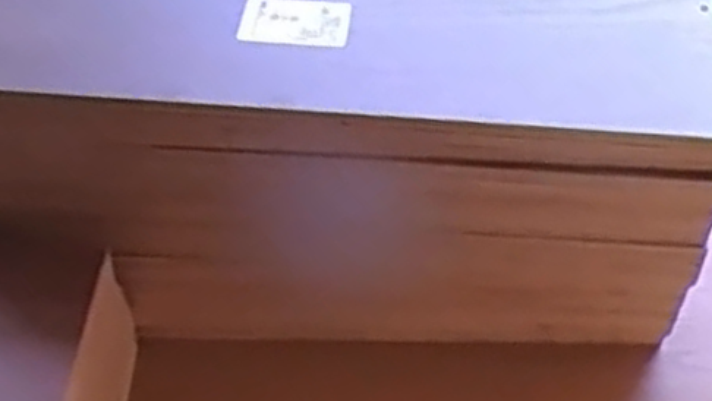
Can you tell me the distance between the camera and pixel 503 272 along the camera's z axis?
63.0 centimetres

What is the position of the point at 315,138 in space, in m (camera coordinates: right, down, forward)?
(-0.021, -0.033, 0.553)

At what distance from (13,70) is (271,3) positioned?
5.75 inches

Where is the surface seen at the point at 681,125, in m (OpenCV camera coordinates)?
(0.172, -0.040, 0.531)

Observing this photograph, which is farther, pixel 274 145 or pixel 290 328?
pixel 290 328

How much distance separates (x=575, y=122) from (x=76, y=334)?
28.4cm

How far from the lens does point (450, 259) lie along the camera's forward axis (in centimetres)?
62.6

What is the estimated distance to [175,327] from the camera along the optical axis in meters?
0.69

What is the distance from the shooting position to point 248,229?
0.62 metres

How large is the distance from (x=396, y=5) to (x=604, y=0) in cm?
12.4

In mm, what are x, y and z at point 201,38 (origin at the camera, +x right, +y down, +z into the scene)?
(-84, -88, 566)

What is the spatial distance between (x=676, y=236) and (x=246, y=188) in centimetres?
24.9

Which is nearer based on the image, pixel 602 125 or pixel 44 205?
pixel 602 125

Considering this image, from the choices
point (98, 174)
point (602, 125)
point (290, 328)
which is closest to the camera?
point (602, 125)

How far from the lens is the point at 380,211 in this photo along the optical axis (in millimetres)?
599

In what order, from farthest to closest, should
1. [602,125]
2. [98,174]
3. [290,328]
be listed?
[290,328]
[98,174]
[602,125]

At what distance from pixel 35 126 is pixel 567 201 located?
29.4 centimetres

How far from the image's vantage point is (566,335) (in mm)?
684

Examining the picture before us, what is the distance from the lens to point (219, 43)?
22.49 inches

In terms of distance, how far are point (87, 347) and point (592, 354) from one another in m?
0.33

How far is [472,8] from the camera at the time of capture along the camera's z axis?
1.977ft

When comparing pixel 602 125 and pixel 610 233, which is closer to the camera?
pixel 602 125

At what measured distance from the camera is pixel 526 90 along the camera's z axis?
56.0 centimetres
